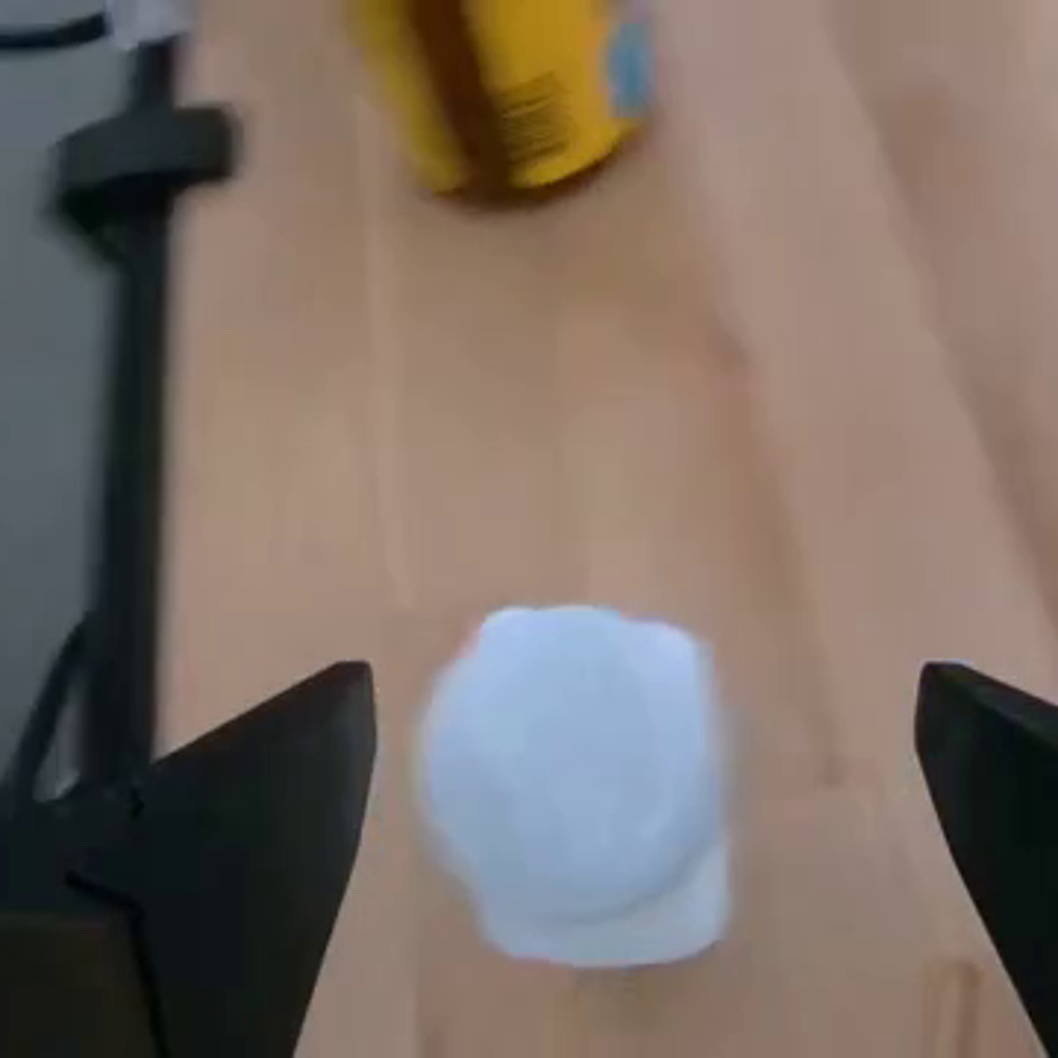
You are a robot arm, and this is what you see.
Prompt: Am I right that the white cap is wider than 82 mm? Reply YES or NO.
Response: NO

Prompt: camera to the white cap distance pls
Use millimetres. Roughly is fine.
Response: 118 mm

